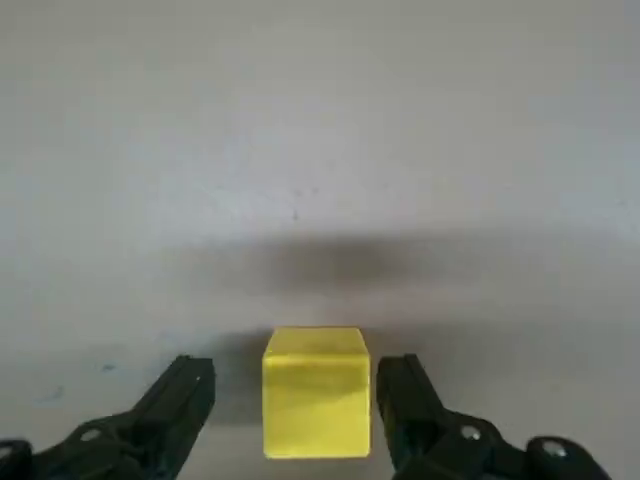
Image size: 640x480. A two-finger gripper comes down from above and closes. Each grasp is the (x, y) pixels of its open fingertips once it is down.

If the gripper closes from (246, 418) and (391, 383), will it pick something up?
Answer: Yes

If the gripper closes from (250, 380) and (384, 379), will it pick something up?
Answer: Yes

